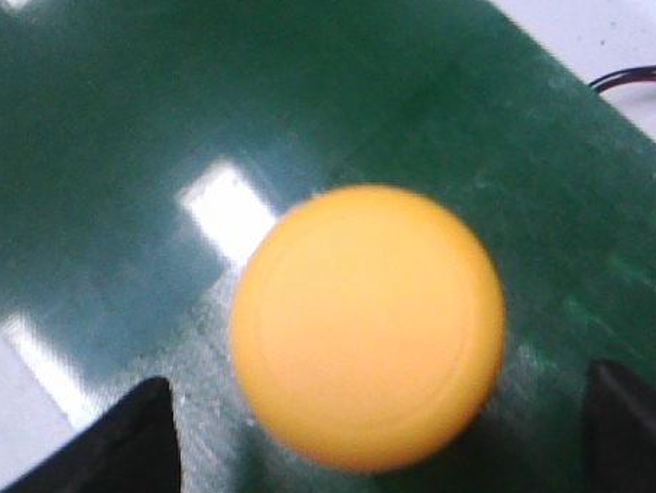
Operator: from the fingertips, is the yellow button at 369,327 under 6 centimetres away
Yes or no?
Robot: Yes
